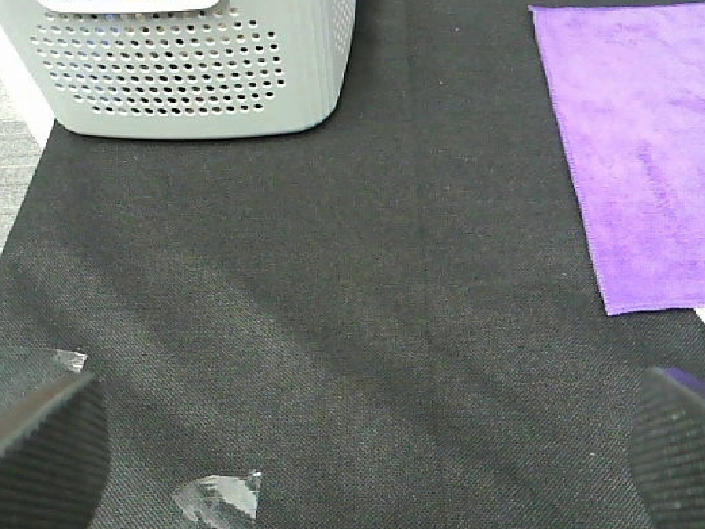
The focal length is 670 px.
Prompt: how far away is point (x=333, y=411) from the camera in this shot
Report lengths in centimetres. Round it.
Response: 38 centimetres.

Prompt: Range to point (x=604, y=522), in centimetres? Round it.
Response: 34 centimetres.

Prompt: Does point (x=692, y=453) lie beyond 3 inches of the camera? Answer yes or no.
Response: Yes.

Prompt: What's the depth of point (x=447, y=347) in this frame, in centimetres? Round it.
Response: 40 centimetres.

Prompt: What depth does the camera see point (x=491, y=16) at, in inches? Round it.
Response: 24 inches.

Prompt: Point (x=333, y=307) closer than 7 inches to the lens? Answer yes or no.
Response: No.

